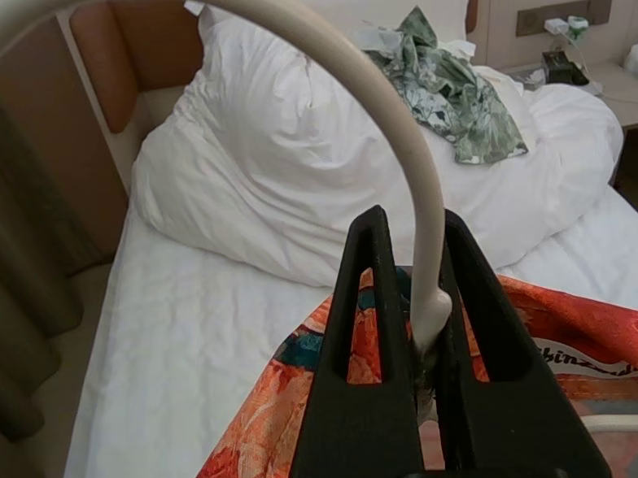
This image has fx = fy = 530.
> Estimate depth: the green leafy garment at pixel (456, 94). Measure in centimetres. No need to be exact. Tell me briefly.
Somewhere near 102 cm.
> Estimate depth: the spot at pixel (614, 290). Measure in centimetres. No need to be exact. Tell me briefly.
Somewhere near 96 cm.
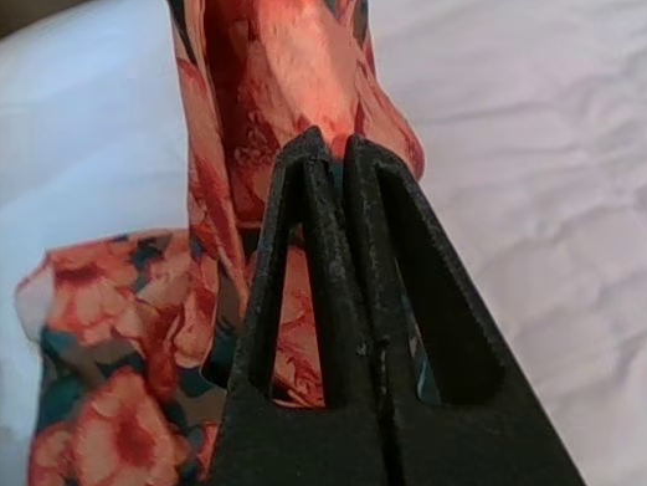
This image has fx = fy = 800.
> Estimate depth: the spot at pixel (448, 68). Measure in centimetres. No need to be exact. Tell me briefly.
Somewhere near 75 cm.
> Estimate depth: the spot at pixel (44, 174). Measure in centimetres. No need to be exact. Tell me briefly.
Somewhere near 77 cm.
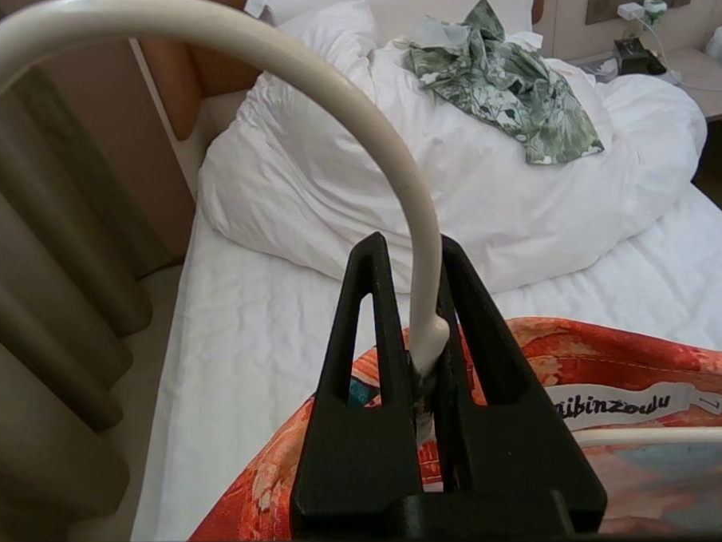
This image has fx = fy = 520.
> Estimate depth: the spot at pixel (191, 181). Measure in centimetres. No need to be exact. Tell me briefly.
Somewhere near 149 cm.
> Estimate depth: the spot at pixel (135, 413). Measure in centimetres. No need to be exact. Tell me briefly.
Somewhere near 168 cm.
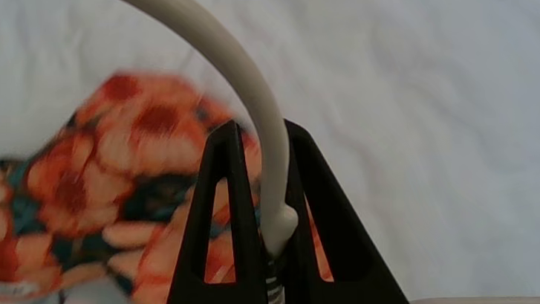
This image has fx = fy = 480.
> Estimate depth: the spot at pixel (477, 0). Measure in centimetres. No need to be exact. Tell me briefly.
Somewhere near 54 cm.
> Estimate depth: the spot at pixel (538, 1). Measure in centimetres. No need to be exact. Tell me briefly.
Somewhere near 54 cm.
